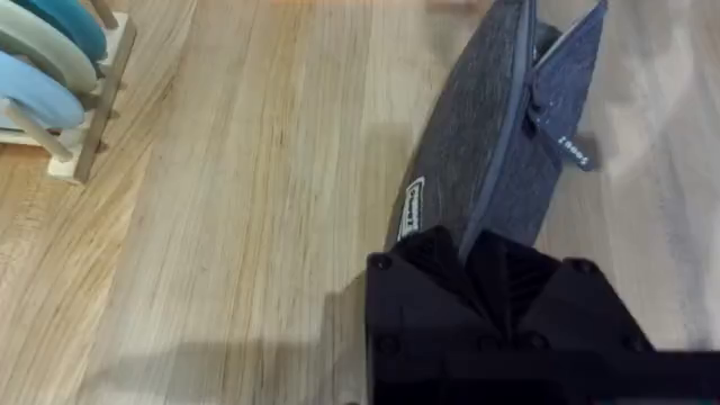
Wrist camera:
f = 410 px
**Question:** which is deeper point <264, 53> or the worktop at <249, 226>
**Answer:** point <264, 53>

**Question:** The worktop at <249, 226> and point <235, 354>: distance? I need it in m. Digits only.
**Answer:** 0.077

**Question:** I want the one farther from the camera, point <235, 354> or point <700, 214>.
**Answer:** point <700, 214>

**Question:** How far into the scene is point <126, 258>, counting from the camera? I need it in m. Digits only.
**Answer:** 0.244

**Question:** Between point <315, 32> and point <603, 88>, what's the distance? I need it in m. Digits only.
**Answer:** 0.241

